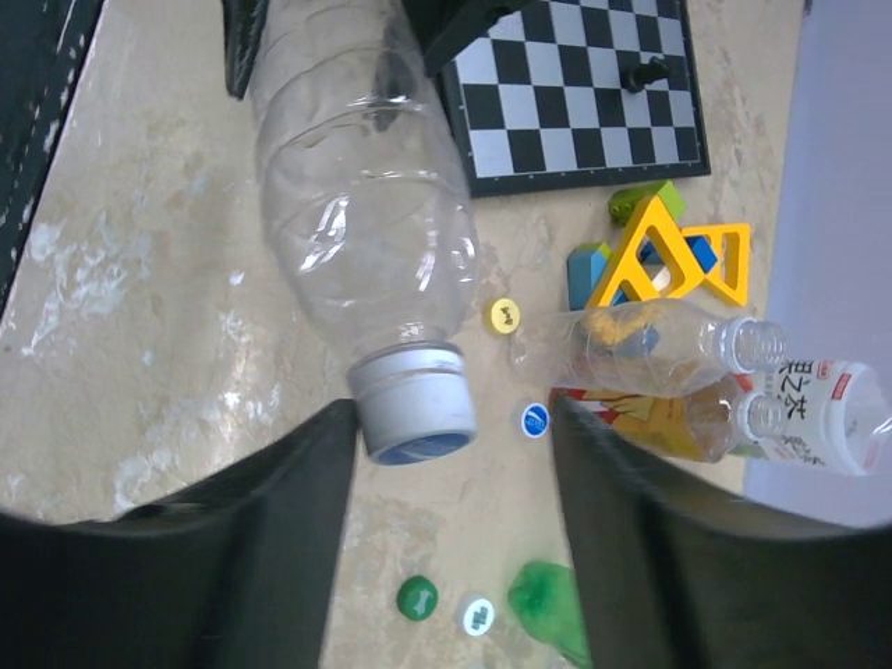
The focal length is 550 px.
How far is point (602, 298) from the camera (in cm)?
45.2
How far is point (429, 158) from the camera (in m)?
0.151
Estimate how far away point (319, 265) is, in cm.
13.8
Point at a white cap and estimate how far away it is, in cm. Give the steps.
Position in the image: (410, 390)
Opposite edges: (360, 414), (468, 391)
Span in pixels = sqrt((468 - 360)^2 + (414 - 391)^2) = 110 px
True span ≈ 2.8 cm
Depth = focal length * true span / span in pixels = 550 * 2.8 / 110 = 14.0 cm
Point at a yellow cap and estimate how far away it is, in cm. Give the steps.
Position in the image: (503, 312)
Opposite edges: (501, 298), (501, 333)
Span in pixels = 333 - 298 = 35 px
True span ≈ 2.8 cm
Depth = focal length * true span / span in pixels = 550 * 2.8 / 35 = 44.0 cm
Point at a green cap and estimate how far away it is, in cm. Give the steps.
Position in the image: (416, 598)
Opposite edges: (402, 613), (433, 582)
Span in pixels = sqrt((433 - 402)^2 + (613 - 582)^2) = 44 px
True span ≈ 3.0 cm
Depth = focal length * true span / span in pixels = 550 * 3.0 / 44 = 37.5 cm
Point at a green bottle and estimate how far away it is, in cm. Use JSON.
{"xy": [544, 600], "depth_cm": 42.8}
